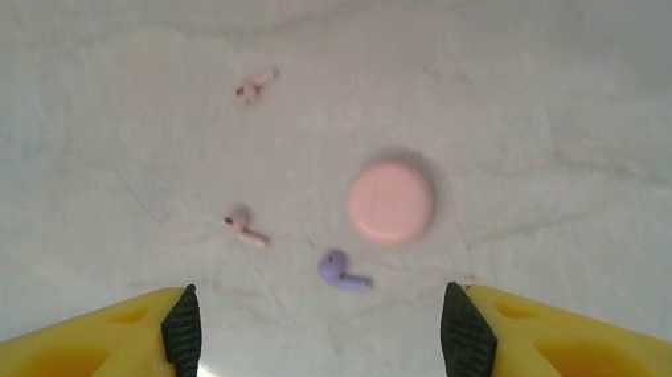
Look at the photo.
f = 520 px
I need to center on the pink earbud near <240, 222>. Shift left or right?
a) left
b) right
a
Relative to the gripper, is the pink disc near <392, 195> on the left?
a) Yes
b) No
b
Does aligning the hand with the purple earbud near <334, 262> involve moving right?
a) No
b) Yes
b
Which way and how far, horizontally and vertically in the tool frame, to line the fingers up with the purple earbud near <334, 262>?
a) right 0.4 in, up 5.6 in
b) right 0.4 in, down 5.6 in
b
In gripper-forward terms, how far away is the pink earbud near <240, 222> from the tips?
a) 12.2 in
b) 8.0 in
b
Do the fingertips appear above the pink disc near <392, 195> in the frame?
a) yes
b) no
b
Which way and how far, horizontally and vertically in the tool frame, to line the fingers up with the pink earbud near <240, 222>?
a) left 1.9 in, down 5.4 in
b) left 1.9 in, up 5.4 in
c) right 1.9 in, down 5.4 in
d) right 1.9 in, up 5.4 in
a
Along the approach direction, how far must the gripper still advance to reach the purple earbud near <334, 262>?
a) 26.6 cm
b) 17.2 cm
b
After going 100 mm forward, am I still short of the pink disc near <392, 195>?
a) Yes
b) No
a
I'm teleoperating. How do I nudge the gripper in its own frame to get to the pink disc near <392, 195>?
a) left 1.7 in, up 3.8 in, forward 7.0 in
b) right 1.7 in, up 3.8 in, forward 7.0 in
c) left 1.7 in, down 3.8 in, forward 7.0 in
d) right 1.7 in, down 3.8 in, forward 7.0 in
d
